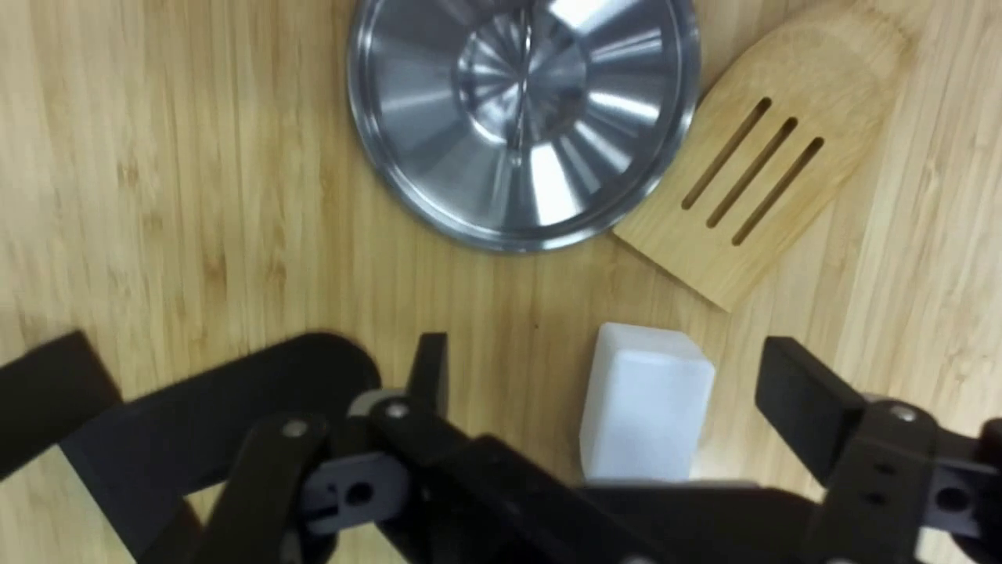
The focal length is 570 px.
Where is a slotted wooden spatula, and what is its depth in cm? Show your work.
Pixel: (794, 110)
Edges: (719, 80), (851, 173)
Apparent span = √((851 − 719)² + (173 − 80)²) = 161 px
Real span ≈ 5.7 cm
Distance = focal length × real span ÷ apparent span = 570 × 5.7 ÷ 161 = 20.2 cm
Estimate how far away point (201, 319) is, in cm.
23.5
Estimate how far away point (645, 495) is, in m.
0.094
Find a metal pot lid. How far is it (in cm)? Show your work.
Pixel: (523, 96)
Edges: (356, 125), (687, 125)
Apparent span = 687 − 356 = 331 px
Real span ≈ 11.8 cm
Distance = focal length × real span ÷ apparent span = 570 × 11.8 ÷ 331 = 20.3 cm
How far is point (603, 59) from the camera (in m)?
0.199
